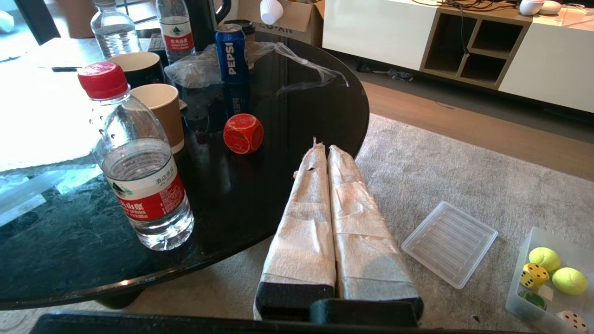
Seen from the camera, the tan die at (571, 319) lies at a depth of 72cm.
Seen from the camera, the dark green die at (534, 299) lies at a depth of 74cm.
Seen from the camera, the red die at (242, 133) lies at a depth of 46cm.
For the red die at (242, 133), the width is 6cm.
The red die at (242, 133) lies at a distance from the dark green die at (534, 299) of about 82cm.
